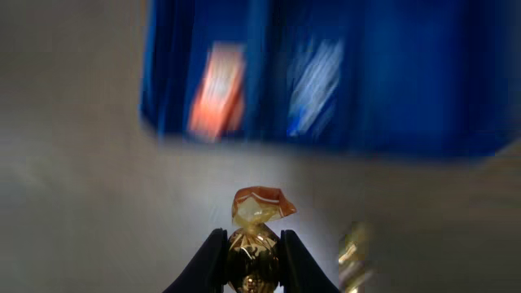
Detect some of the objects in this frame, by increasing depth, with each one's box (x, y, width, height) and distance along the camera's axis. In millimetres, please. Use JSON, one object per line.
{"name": "orange snack package", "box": [232, 186, 64, 42], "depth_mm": 89}
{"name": "orange snack package", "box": [189, 43, 56, 99], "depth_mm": 257}

